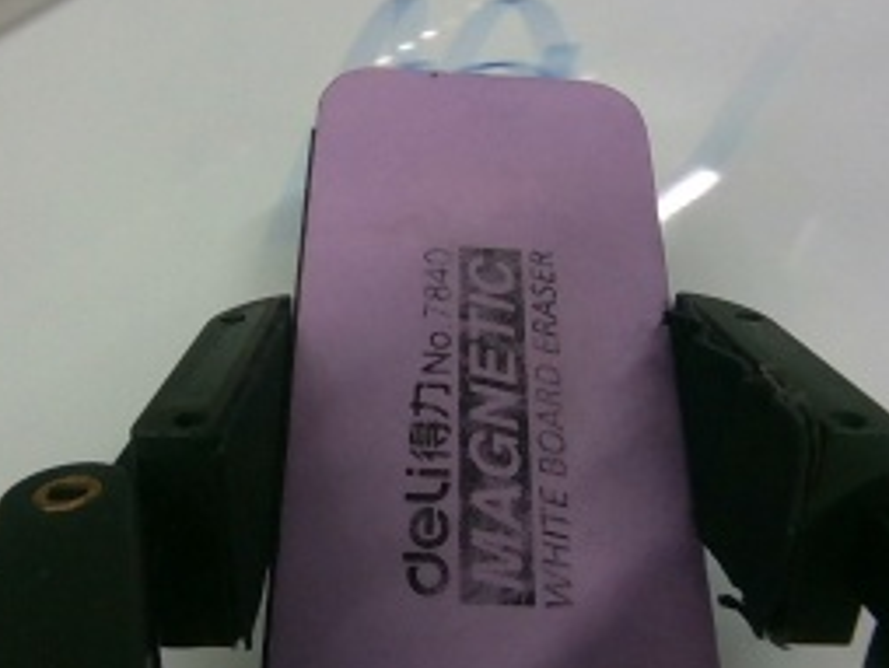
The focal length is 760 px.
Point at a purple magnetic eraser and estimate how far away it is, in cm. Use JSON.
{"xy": [495, 617], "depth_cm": 7.6}
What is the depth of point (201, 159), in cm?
16.1
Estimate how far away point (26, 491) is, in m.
0.07
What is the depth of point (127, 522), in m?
0.06
